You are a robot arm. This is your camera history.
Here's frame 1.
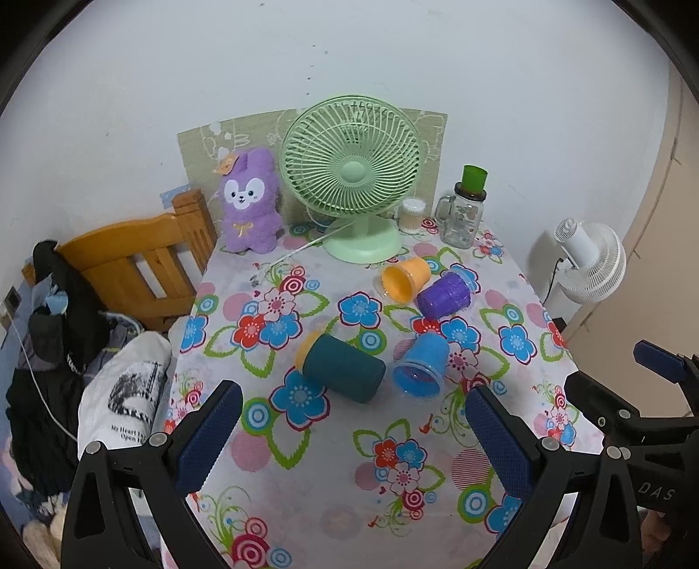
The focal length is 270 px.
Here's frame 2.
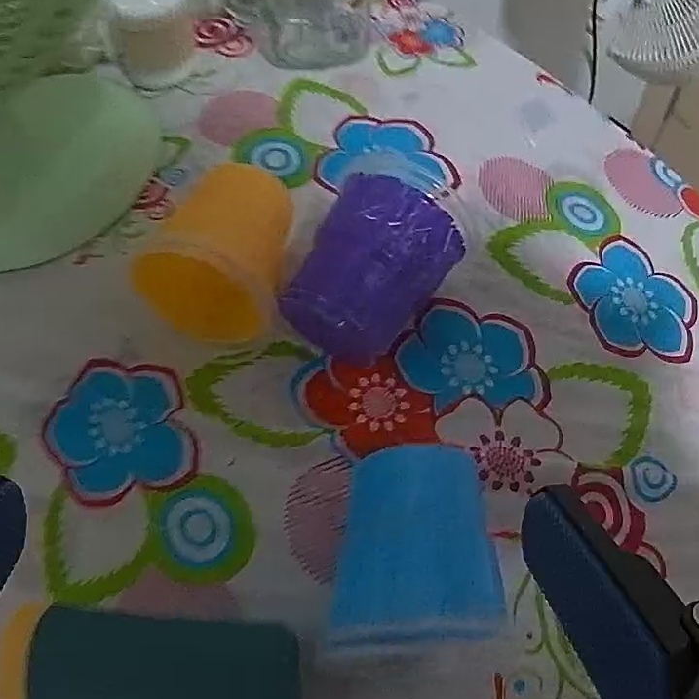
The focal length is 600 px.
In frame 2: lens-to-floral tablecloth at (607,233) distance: 323 mm
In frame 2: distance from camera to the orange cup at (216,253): 250 mm
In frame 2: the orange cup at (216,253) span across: 61 mm
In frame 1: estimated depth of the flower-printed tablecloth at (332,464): 296 mm
